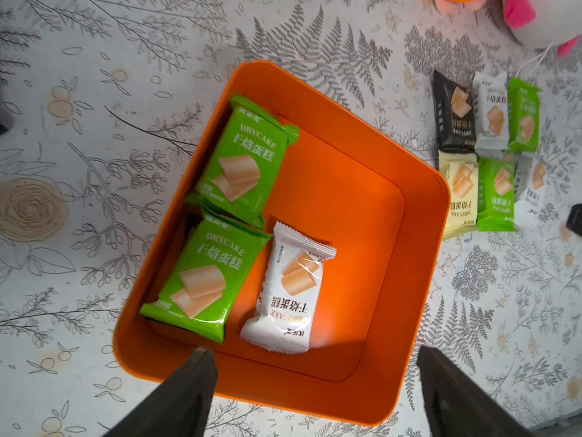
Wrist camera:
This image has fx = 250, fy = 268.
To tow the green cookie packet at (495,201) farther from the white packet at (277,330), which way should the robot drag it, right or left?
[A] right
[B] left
A
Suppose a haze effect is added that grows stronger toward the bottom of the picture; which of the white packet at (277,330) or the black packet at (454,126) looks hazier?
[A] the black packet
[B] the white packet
B
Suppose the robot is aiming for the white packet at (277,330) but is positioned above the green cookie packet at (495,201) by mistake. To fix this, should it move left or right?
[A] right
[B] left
B
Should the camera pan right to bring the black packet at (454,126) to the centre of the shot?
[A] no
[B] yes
B
